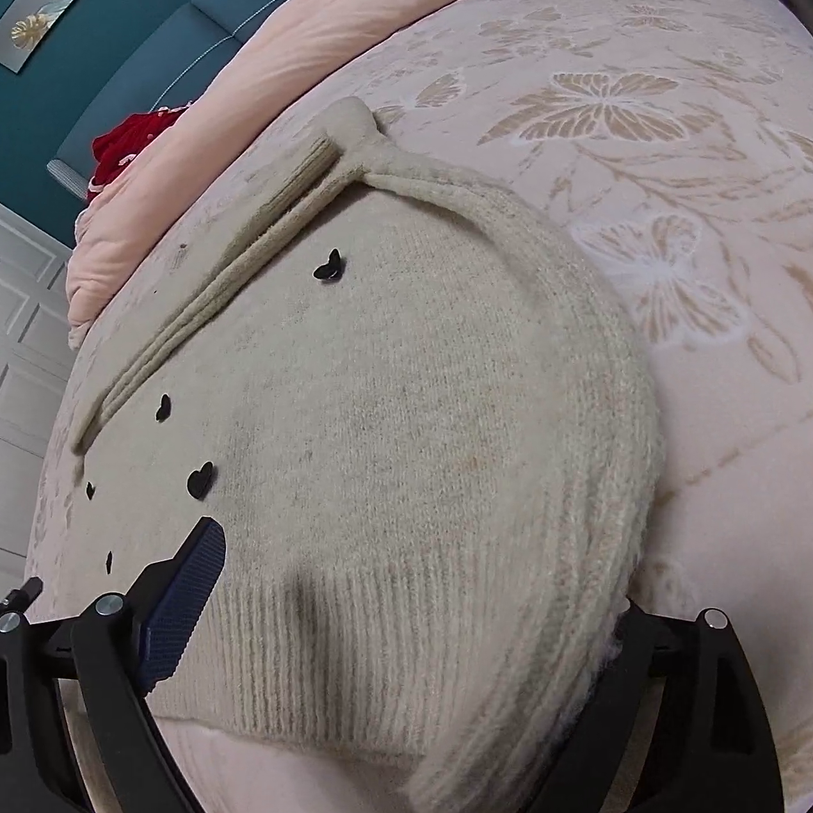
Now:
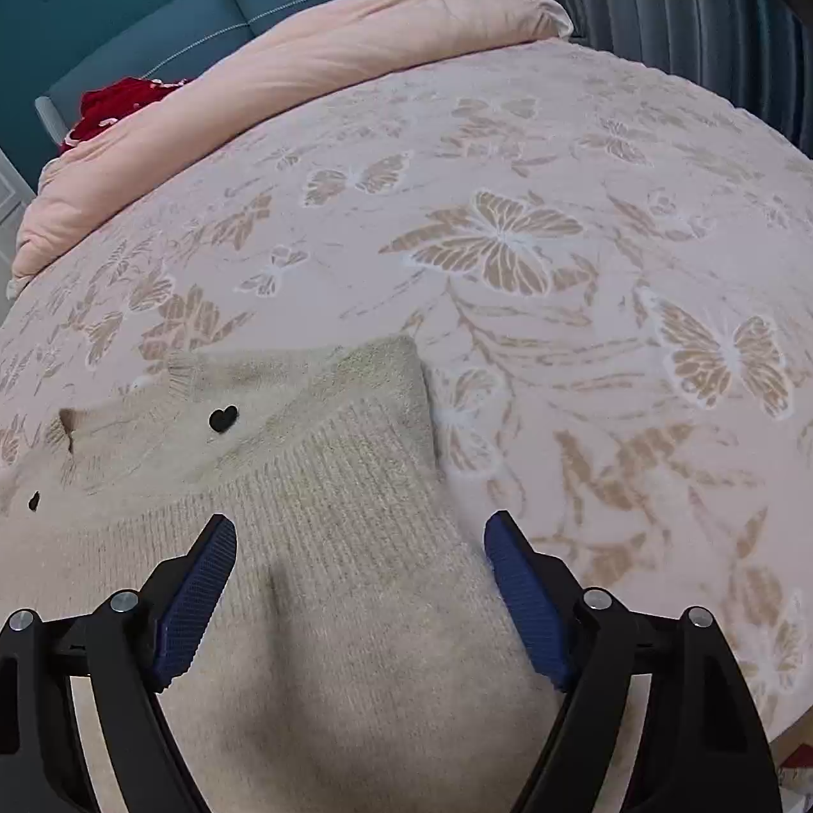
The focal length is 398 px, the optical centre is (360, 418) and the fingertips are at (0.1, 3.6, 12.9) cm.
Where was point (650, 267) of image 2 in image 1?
[760, 106]
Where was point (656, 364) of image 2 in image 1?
out of view
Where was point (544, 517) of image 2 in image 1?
out of view
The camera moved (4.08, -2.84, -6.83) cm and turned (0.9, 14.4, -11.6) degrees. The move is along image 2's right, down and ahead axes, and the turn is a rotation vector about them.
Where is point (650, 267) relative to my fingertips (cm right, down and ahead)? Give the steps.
Match in image 1: (760, 106)
Lens distortion: too large to triangulate
Depth by eye ≈ 20.0 cm
Right of the camera ≈ 19.5 cm
Down from the camera ≈ -10.2 cm
From the fingertips = (right, down, depth) - fingertips = (19.5, -10.2, 20.0) - (0.1, 3.6, 12.9) = (19.4, -13.8, 7.1) cm
Is that point where the fingertips would close? no
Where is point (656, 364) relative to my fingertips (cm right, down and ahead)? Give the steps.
Match in image 1: out of view, so can't triangulate
Depth by eye ≈ 16.7 cm
Right of the camera ≈ 15.8 cm
Down from the camera ≈ -2.9 cm
From the fingertips = (right, down, depth) - fingertips = (15.8, -2.9, 16.7) - (0.1, 3.6, 12.9) = (15.7, -6.5, 3.8) cm
Is that point where the fingertips would close? no
